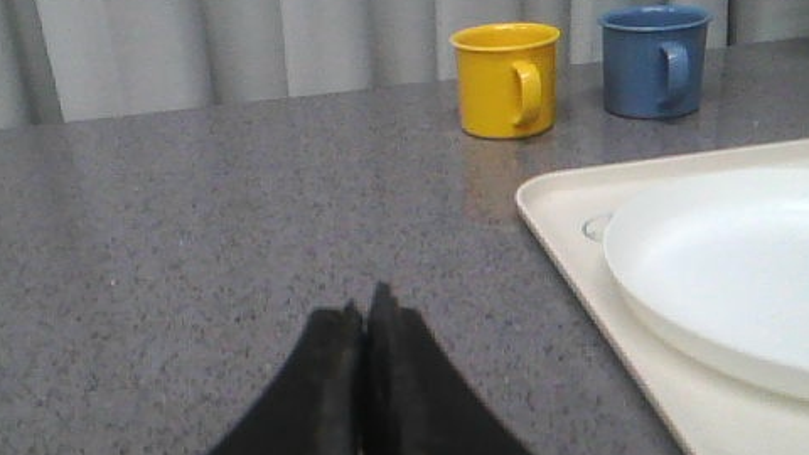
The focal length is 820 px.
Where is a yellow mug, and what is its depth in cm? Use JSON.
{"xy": [504, 58], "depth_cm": 56.3}
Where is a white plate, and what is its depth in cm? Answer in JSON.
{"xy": [766, 272], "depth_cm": 38.1}
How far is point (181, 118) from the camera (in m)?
0.719
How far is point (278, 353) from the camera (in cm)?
35.9
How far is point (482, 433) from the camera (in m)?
0.084
